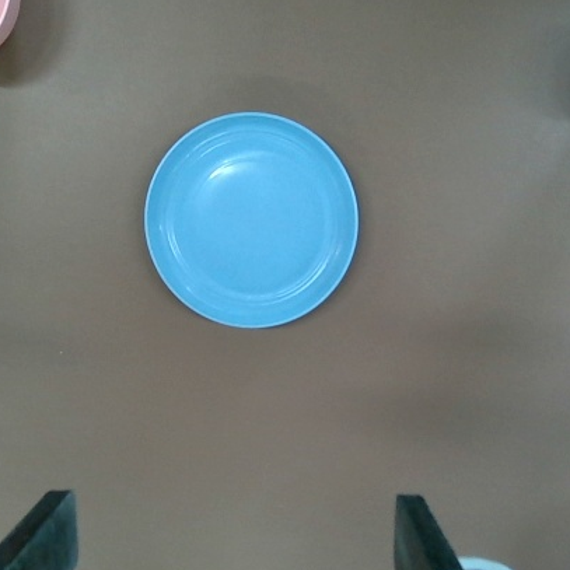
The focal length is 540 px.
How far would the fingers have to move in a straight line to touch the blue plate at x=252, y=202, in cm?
39.0
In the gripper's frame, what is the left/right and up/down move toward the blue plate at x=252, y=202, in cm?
0.8 left, 12.1 up
